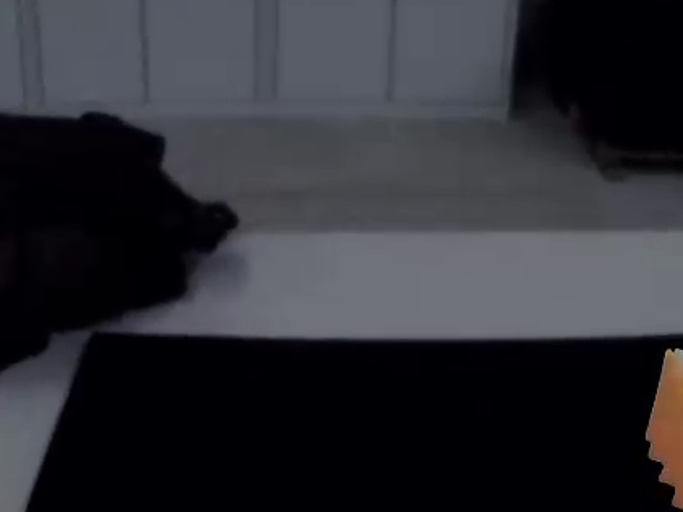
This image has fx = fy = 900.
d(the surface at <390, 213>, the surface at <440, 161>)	0.48 m
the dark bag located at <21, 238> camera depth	0.82 m
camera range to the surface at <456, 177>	3.13 m
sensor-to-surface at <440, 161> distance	3.24 m
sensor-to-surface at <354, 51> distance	3.40 m
